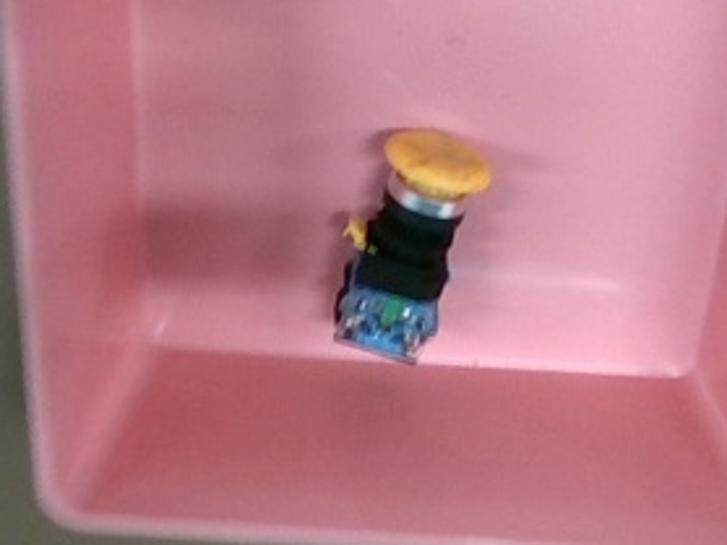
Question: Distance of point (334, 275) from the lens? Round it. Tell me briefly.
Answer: Roughly 16 in.

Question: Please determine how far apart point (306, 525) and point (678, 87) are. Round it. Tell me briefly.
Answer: That's roughly 8 in.

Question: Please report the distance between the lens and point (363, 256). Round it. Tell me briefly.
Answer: Estimated at 14 in.

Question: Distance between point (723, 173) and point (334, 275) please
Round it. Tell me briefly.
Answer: Looks like 6 in.

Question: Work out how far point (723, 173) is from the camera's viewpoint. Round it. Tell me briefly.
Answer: Somewhere near 14 in.

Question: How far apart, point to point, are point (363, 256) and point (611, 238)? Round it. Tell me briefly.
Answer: I'd say 4 in.

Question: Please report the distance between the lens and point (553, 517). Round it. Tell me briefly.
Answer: Close to 14 in.

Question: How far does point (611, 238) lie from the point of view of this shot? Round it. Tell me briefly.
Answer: I'd estimate 15 in.

